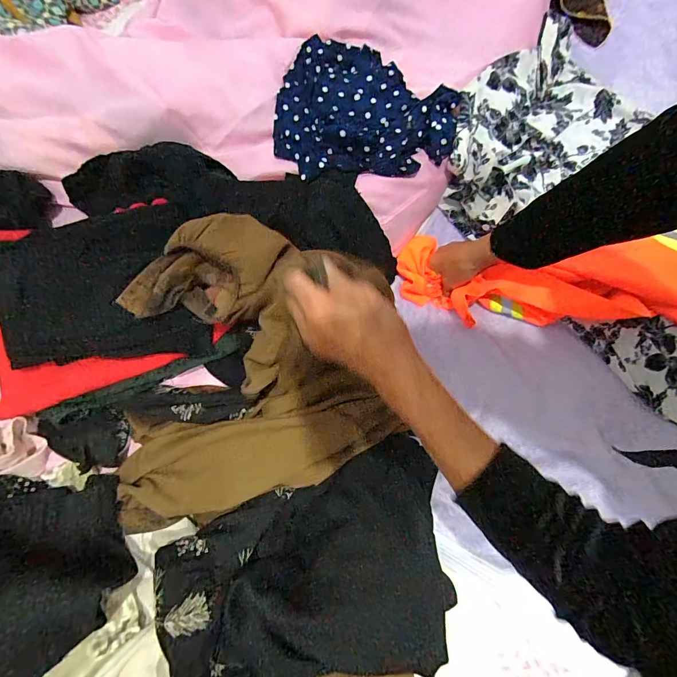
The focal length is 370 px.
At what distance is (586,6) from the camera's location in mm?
762

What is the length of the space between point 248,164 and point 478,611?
706 millimetres

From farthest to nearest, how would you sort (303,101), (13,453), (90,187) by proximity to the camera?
(303,101) → (90,187) → (13,453)

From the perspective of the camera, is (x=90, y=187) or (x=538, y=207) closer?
(x=538, y=207)

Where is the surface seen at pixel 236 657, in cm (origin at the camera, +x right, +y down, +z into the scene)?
(-10.8, 33.8, 38.9)

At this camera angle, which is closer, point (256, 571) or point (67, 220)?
point (256, 571)

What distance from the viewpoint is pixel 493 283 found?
22.02 inches

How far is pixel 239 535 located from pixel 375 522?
168mm

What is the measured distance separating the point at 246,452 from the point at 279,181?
38.0 cm

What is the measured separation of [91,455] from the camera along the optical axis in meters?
0.463

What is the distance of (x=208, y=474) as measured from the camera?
0.449m

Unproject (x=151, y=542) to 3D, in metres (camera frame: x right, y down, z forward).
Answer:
(-0.236, 0.257, 0.464)

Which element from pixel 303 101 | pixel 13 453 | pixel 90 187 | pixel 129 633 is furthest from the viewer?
pixel 303 101

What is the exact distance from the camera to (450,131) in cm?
57.0

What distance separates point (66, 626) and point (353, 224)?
1.954ft

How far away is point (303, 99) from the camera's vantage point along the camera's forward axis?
579mm

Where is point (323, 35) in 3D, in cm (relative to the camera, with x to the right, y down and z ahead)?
(-2.6, -51.3, 62.0)

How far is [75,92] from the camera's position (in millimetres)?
546

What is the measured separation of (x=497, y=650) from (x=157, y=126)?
0.865 metres

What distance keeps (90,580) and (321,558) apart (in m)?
0.258

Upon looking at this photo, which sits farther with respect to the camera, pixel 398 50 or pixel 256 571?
pixel 398 50

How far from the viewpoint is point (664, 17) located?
0.750 meters

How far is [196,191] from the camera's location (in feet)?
1.700
